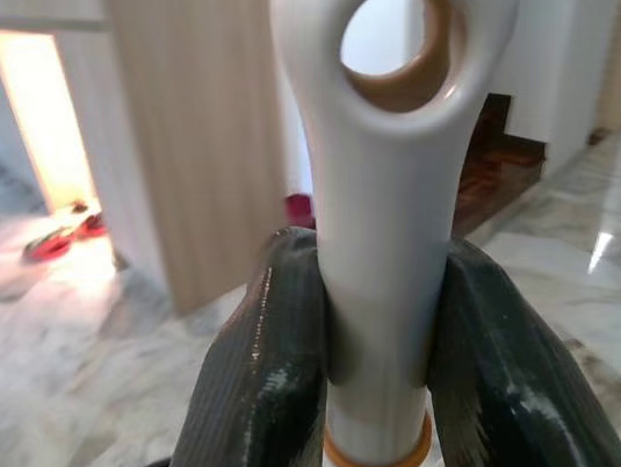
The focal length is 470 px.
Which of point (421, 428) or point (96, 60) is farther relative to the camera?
point (96, 60)

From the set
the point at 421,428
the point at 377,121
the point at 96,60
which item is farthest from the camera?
the point at 96,60

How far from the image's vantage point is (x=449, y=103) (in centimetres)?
5.9

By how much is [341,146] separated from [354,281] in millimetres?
21

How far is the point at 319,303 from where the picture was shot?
0.069 metres

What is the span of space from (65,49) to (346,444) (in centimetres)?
128.3

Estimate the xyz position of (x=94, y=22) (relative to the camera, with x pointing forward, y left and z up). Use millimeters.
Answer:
(974, 440, 431)

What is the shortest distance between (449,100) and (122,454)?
42.02 inches

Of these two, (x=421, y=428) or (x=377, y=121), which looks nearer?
(x=377, y=121)

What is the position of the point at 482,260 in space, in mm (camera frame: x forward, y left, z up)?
(74, -27, -4)

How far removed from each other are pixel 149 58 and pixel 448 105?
107.1 cm

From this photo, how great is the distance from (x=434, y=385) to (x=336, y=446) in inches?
1.31

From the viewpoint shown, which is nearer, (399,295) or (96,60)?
(399,295)

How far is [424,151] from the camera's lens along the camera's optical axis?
60 millimetres

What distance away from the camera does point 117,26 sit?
94.8 cm

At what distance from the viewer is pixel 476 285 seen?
2.66 inches

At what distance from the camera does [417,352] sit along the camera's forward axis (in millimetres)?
79

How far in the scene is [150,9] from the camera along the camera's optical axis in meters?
0.978

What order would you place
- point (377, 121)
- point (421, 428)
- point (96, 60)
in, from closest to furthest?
point (377, 121), point (421, 428), point (96, 60)

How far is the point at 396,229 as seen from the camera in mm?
65

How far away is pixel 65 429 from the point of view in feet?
3.291

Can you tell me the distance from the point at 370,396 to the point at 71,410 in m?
1.138

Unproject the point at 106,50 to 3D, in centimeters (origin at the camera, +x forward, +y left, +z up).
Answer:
(97.2, 41.5, 37.3)
